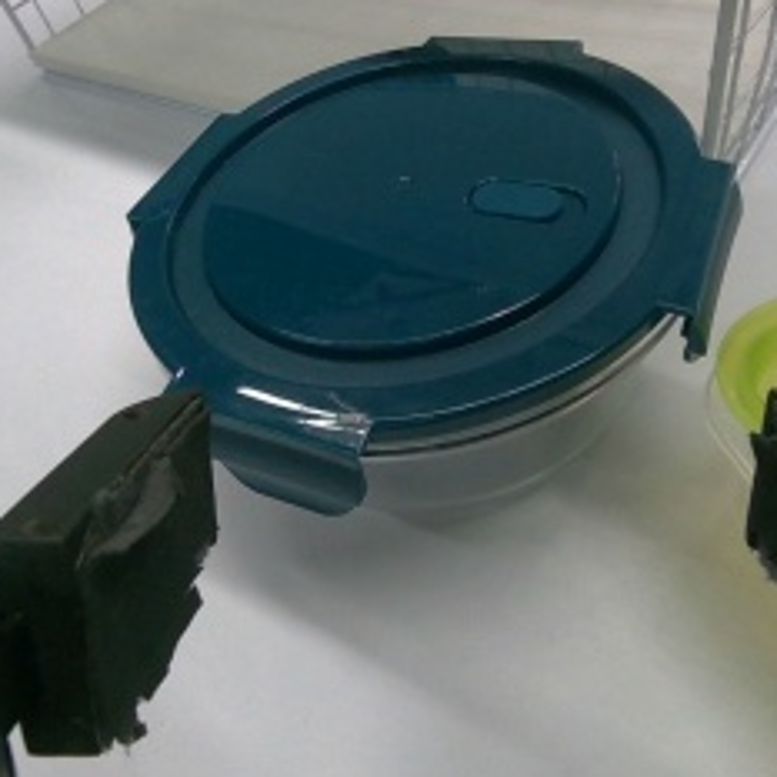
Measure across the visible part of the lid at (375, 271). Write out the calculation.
Real size ≈ 13.9 cm
Opposite edges: (169, 363), (690, 132)
Size in pixels = √((690 - 169)² + (363 - 132)²) = 570 px
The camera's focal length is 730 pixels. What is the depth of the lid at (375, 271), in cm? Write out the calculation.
Distance = focal length · real size / size in pixels = 730 · 13.9 / 570 = 17.8 cm
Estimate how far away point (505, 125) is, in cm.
19.6
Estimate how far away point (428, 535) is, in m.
0.204
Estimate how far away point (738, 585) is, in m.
0.180
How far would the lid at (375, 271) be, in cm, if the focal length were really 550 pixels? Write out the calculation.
Distance = focal length · real size / size in pixels = 550 · 13.9 / 570 = 13.4 cm
